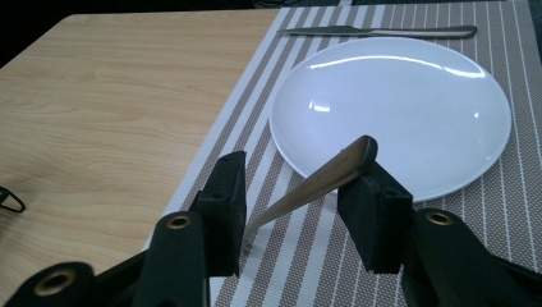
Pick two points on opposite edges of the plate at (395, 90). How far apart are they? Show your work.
Actual span: about 19.7 cm
Edge pixels: (277, 90), (508, 139)
Apparent span = sqrt((508 - 277)^2 + (139 - 90)^2) = 236 px
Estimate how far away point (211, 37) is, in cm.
41.5
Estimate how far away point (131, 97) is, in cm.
37.0
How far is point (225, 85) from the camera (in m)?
0.344
